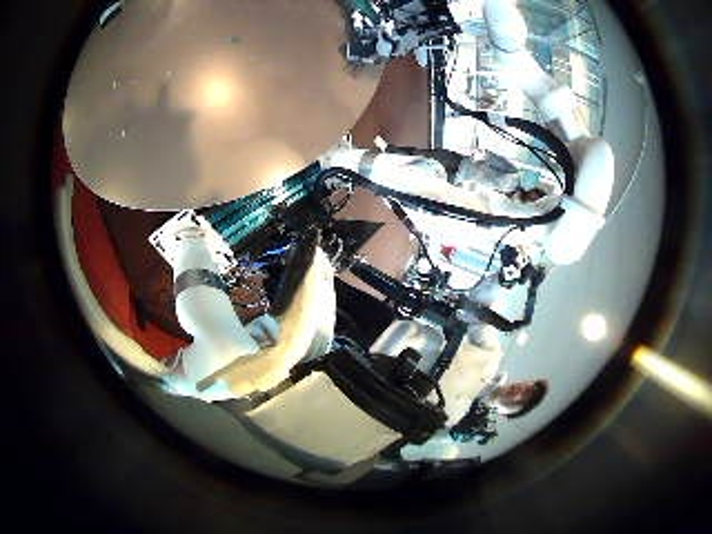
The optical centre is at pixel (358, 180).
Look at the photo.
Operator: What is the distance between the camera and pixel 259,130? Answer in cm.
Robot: 26.1 cm
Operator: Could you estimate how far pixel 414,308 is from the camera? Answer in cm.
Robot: 53.1 cm
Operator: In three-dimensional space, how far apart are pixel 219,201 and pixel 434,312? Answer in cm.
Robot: 74.3 cm
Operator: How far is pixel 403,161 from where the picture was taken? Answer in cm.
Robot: 37.5 cm
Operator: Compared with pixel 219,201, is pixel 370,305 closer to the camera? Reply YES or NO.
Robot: NO
